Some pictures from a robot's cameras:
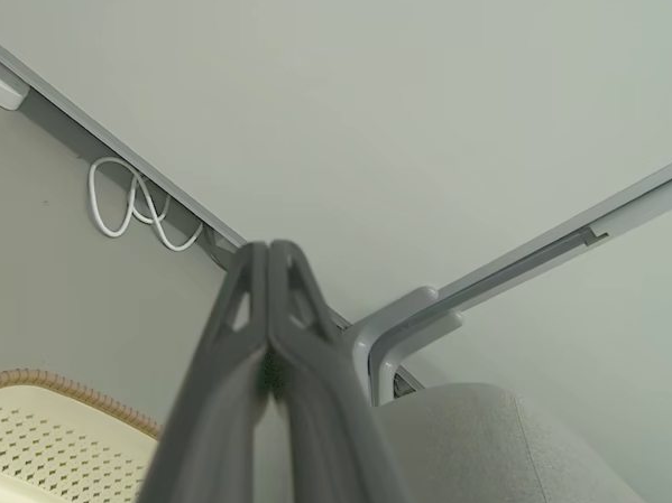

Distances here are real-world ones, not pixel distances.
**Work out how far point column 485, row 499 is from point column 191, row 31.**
24.8 in

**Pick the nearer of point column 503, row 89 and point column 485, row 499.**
point column 485, row 499

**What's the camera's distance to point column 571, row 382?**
44.0 in

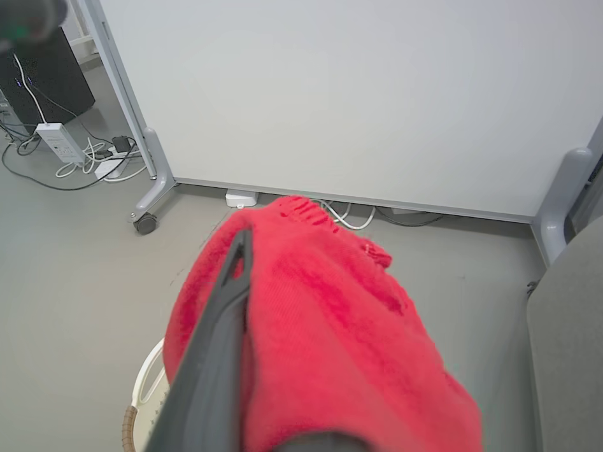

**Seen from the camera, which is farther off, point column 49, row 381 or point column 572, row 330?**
point column 49, row 381

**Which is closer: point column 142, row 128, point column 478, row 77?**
point column 478, row 77

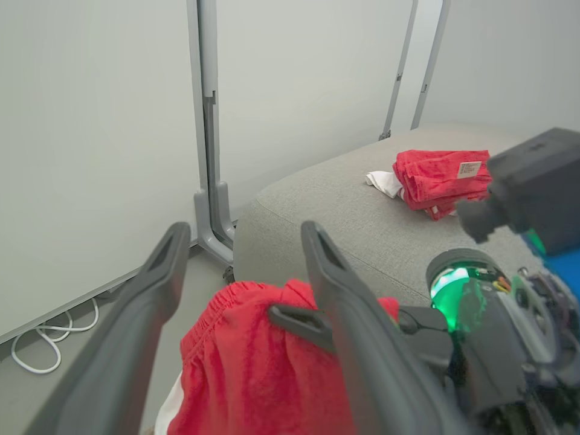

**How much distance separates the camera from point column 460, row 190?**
17.8 in

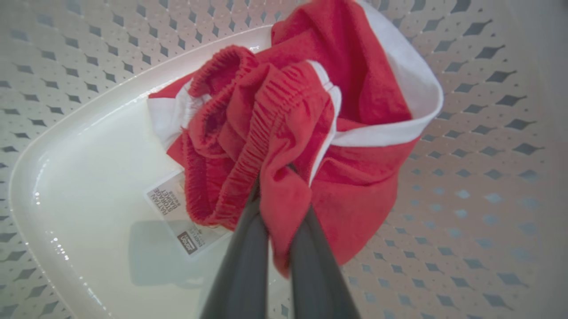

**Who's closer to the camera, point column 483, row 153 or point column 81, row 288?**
point column 483, row 153

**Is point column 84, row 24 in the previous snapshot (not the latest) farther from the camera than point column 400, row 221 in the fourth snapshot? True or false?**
true

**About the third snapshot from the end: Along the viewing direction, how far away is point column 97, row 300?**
27.1 in

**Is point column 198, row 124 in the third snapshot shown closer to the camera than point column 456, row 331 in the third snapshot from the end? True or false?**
false

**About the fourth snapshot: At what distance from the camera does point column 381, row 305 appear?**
4.8 in

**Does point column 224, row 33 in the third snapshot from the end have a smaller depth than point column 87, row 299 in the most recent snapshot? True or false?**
false

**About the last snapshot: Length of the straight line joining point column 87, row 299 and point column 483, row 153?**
10.8 in

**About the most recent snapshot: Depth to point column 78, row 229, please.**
6.2 in

